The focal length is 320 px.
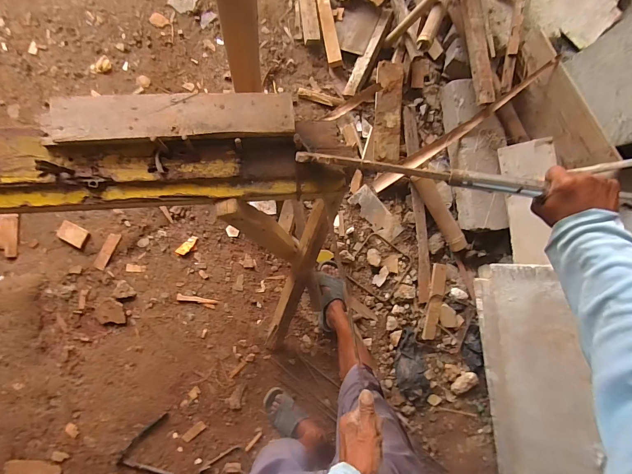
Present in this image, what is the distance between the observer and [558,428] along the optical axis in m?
1.059

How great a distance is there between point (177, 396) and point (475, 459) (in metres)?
1.199

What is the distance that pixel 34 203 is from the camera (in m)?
0.441

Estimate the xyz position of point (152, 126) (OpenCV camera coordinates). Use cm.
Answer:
(-22.2, -15.1, 44.0)

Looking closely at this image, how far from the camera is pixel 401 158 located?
1293mm

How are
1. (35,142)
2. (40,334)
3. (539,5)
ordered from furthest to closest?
(539,5), (40,334), (35,142)

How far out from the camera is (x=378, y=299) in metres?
1.289

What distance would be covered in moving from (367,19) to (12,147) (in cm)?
131.3

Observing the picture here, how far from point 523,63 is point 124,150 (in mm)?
1378

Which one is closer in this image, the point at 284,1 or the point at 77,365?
the point at 77,365

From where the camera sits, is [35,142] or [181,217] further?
[181,217]

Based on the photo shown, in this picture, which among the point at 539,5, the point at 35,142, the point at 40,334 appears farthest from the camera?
the point at 539,5

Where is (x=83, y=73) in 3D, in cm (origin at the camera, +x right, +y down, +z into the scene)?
(-87.2, -61.4, 121.3)

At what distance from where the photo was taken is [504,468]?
1.258 meters

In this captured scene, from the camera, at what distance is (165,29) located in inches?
50.03

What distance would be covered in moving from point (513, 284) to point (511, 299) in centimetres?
5.3

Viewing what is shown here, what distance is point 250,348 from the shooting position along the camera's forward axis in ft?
4.023

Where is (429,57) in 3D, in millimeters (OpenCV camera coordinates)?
(479, -754, 1358)

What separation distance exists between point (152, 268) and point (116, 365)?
1.174 ft

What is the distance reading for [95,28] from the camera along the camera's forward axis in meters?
1.237

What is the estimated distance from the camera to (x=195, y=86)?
1268 mm

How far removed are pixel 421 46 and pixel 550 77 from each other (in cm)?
47.8
